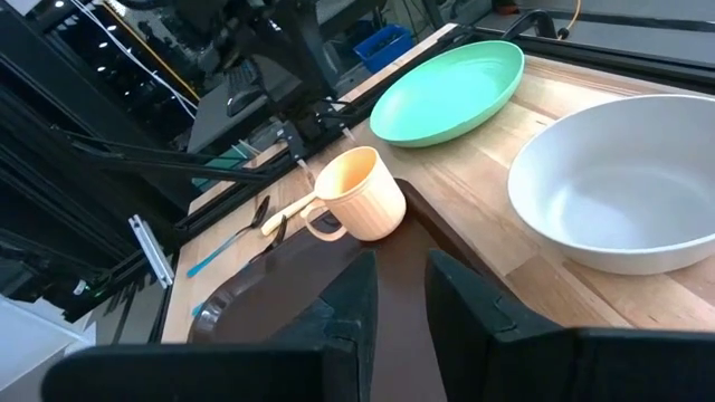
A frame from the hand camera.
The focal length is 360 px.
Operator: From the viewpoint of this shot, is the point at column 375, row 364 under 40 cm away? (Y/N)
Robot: Y
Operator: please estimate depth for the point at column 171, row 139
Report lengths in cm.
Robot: 348.3
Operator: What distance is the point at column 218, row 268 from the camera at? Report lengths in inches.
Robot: 23.7
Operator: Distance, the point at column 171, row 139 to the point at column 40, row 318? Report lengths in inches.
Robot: 69.8
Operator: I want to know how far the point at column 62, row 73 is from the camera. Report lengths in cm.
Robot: 233.1
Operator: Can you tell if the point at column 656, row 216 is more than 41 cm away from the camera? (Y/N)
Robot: N
